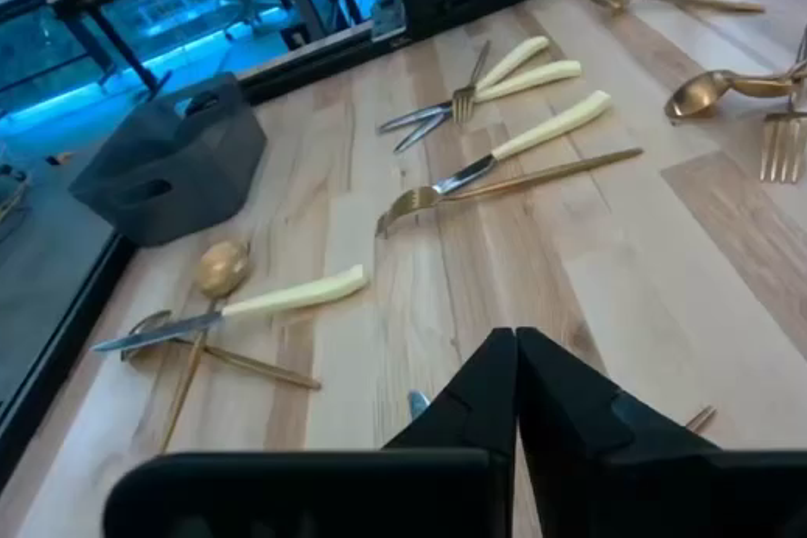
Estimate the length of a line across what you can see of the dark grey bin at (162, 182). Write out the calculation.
Physical size ≈ 19.0 cm
Opposite edges: (92, 207), (259, 124)
Size in the image = √((259 − 92)² + (207 − 124)²) = 186 px
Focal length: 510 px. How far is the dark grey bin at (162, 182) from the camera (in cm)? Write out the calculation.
Depth = focal length × physical size ÷ size in the image = 510 × 19.0 ÷ 186 = 52.1 cm
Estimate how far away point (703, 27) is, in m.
0.477
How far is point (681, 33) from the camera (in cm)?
48.1
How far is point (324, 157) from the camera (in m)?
0.536
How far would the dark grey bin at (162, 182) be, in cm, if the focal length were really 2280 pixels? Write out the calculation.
Depth = focal length × physical size ÷ size in the image = 2280 × 19.0 ÷ 186 = 232.9 cm
